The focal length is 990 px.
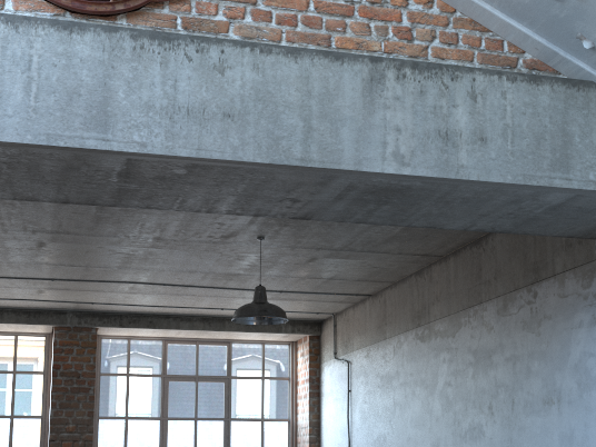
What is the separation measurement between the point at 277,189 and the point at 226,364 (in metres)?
8.77

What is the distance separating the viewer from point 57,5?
518 cm

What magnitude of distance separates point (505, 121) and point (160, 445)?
30.4 feet

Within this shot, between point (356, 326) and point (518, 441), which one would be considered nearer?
point (518, 441)

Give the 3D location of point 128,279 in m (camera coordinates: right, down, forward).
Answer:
(-1.85, 0.62, 10.77)

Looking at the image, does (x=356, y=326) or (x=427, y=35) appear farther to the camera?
(x=356, y=326)

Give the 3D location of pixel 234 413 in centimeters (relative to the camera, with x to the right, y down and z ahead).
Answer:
(-91, 271, 1395)

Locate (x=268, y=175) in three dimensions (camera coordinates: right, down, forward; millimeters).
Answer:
(-160, -261, 5397)

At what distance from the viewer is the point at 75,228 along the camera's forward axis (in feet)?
28.0

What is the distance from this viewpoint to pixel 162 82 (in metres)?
5.15

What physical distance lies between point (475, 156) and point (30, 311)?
8617 millimetres

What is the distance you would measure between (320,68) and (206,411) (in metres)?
9.27

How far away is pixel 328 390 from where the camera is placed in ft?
43.1

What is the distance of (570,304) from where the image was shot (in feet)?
23.6

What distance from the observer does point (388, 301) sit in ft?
36.3

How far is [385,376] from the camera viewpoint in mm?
10987

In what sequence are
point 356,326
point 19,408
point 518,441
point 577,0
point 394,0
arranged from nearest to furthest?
point 577,0
point 394,0
point 518,441
point 356,326
point 19,408

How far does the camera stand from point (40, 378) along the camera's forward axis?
13.4 metres

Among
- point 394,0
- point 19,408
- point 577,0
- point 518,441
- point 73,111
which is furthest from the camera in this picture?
point 19,408

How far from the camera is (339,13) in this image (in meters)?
5.63

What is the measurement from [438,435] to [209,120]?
5.27m

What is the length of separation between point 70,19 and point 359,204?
196 centimetres

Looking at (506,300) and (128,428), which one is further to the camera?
(128,428)
